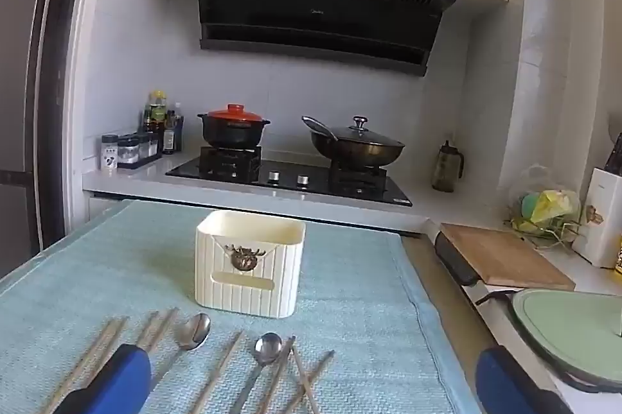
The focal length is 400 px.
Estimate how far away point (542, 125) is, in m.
1.039
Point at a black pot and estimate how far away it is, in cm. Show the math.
Pixel: (237, 128)
Endpoints: (203, 127), (263, 127)
Span in the image = 263 - 203 = 60 px
Actual span ≈ 20.4 cm
Distance = focal length × actual span / span in the image = 400 × 20.4 / 60 = 136.0 cm
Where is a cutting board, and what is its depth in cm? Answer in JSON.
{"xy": [501, 259], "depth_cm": 74.3}
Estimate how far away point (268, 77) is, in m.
1.500
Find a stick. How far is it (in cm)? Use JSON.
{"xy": [215, 378], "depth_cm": 43.8}
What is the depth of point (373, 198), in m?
1.169
